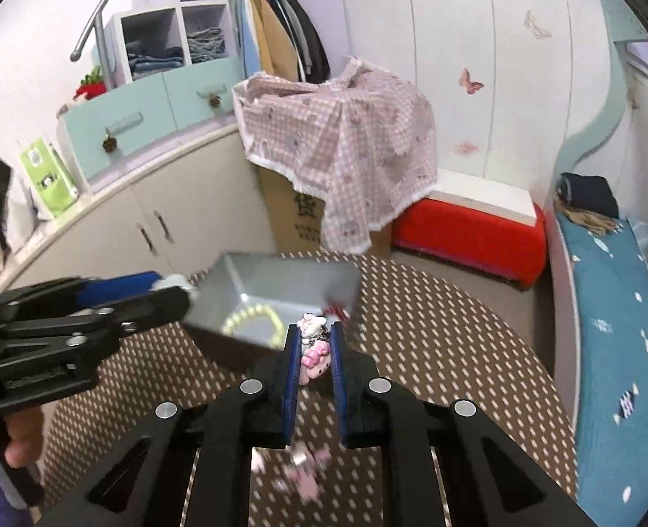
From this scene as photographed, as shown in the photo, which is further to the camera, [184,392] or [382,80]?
[382,80]

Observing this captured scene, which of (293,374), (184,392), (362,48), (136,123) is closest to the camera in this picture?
(293,374)

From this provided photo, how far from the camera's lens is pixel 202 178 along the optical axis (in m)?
0.870

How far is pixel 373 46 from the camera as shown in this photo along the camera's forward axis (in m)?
1.088

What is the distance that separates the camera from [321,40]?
112.1 cm

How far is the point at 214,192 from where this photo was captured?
936mm

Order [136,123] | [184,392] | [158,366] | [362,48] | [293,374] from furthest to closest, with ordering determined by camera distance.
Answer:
[362,48]
[136,123]
[158,366]
[184,392]
[293,374]

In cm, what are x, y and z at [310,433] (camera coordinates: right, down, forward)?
(-1.0, 13.7, 19.1)

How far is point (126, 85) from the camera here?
57.0 centimetres

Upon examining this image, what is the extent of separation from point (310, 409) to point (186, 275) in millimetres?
877

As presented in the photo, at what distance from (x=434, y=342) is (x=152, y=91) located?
103.8 cm

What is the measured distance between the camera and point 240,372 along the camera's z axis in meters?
0.240

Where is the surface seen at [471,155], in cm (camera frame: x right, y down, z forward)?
(78.2, -57.0, 121.8)

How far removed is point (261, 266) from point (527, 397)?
29.4cm

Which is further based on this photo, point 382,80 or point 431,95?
point 431,95

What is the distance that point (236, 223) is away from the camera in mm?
1081

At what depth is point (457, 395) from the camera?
198 millimetres

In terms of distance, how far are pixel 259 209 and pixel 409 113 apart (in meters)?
0.770

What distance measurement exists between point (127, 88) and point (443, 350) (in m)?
1.043

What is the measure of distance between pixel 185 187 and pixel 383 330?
836mm

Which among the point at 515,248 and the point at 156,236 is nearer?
the point at 156,236

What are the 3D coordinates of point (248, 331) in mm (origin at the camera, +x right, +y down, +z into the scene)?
(-77, 70, 269)

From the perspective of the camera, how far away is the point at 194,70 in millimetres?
757
